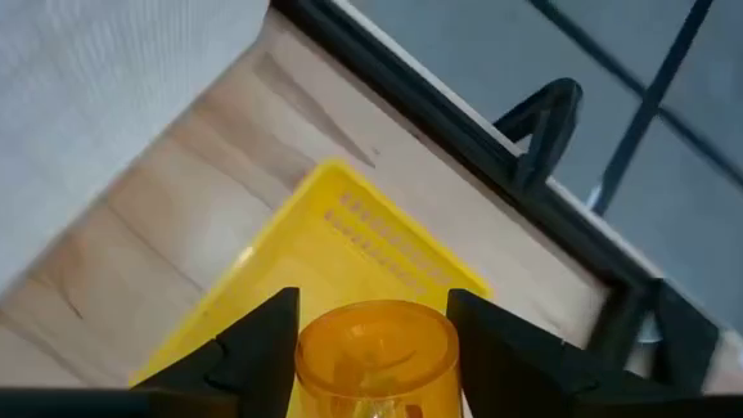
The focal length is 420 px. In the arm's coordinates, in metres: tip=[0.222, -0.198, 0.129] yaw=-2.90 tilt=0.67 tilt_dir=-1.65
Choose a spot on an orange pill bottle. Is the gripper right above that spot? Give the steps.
Orange pill bottle: pixel (375, 367)
Going straight down, the gripper lands at: (375, 305)
Gap right in the picture ≈ -0.007 m
Gap up in the picture ≈ -0.015 m
Picture right, in the arm's axes = (cos(yaw), sin(yaw)) = (cos(-2.90), sin(-2.90)) = (-0.971, -0.239)
Picture up, in the arm's axes = (-sin(yaw), cos(yaw)) = (0.239, -0.971)
Move = gap right × picture right + gap up × picture up = -0.007 × (-0.971, -0.239) + (-0.015) × (0.239, -0.971) = (0.003, 0.016) m
Goal = tip + move = (0.222, -0.198) + (0.003, 0.016) = (0.225, -0.182) m
Length of the move = √(0.003² + 0.016²) = 0.016 m
Lined up (within 0.02 m)? 0.016 < 0.02, so yes
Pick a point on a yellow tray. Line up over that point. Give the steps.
Yellow tray: pixel (334, 245)
Going straight down, the gripper lands at: (375, 305)
Gap right in the picture ≈ 0.023 m, after correcting for the viewing angle (in raw pixels, the point is left of the landing spot)
Gap up in the picture ≈ 0.051 m
Picture right, in the arm's axes = (cos(yaw), sin(yaw)) = (cos(-2.90), sin(-2.90)) = (-0.971, -0.239)
Picture up, in the arm's axes = (-sin(yaw), cos(yaw)) = (0.239, -0.971)
Move = gap right × picture right + gap up × picture up = 0.023 × (-0.971, -0.239) + 0.051 × (0.239, -0.971) = (-0.010, -0.055) m
Goal = tip + move = (0.222, -0.198) + (-0.010, -0.055) = (0.212, -0.253) m
Length of the move = √((-0.010)² + (-0.055)²) = 0.056 m
Lined up before the move (within 0.02 m)? 0.056 ≥ 0.02, so no
